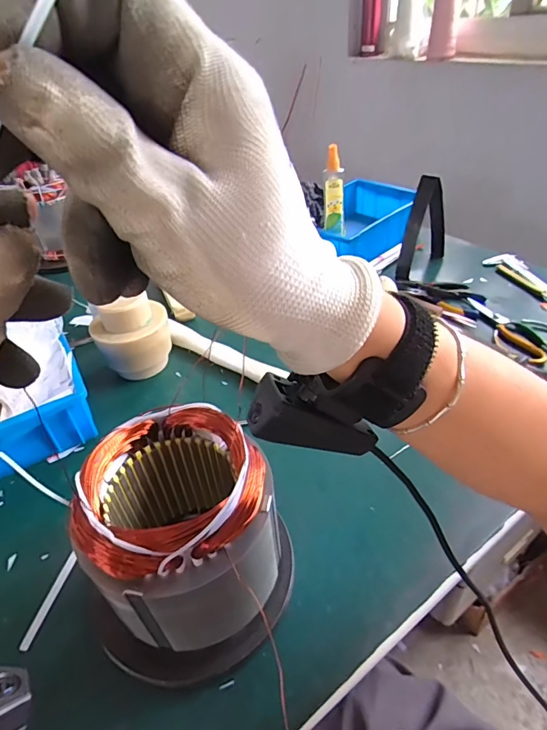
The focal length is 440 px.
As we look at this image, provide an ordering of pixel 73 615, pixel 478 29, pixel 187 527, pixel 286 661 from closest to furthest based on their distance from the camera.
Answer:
pixel 187 527 < pixel 286 661 < pixel 73 615 < pixel 478 29

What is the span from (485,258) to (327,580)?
75.6cm

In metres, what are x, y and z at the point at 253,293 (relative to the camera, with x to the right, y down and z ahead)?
(-0.006, -0.023, 0.141)

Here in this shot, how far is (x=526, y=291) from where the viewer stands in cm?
82.0

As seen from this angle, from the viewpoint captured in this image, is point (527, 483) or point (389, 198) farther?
point (389, 198)

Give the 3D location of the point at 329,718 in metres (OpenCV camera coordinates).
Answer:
(0.057, 0.358, 0.446)

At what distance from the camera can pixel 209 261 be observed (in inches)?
5.05

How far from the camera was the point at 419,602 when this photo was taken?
40.9cm

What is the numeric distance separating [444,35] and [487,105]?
0.753 feet

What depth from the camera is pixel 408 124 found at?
1.545 metres

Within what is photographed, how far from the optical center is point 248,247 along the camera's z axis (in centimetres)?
13.1

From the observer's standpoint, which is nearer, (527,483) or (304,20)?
(527,483)

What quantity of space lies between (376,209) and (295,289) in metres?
1.042

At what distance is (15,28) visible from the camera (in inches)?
4.02

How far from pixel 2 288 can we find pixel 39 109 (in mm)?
60

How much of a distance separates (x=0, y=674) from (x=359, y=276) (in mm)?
206

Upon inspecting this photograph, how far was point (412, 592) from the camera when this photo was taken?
0.417m

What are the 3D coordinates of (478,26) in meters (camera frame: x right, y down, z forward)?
(0.605, -1.000, 1.300)

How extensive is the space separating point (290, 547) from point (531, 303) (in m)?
0.644

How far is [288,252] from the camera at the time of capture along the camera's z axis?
0.140m

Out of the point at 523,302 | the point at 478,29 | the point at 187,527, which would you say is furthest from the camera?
the point at 478,29

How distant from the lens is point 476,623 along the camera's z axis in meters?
1.036

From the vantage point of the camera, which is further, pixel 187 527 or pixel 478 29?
pixel 478 29
